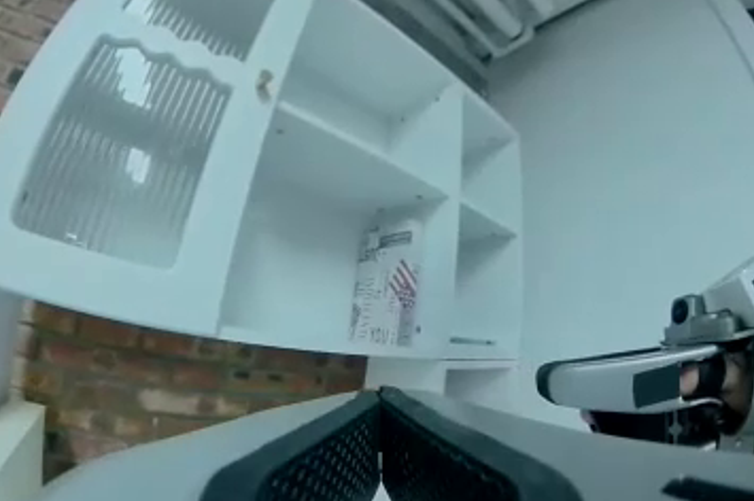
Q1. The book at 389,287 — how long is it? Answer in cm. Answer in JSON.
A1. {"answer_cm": 25.7}

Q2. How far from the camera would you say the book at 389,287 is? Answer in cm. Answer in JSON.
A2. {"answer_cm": 63.8}

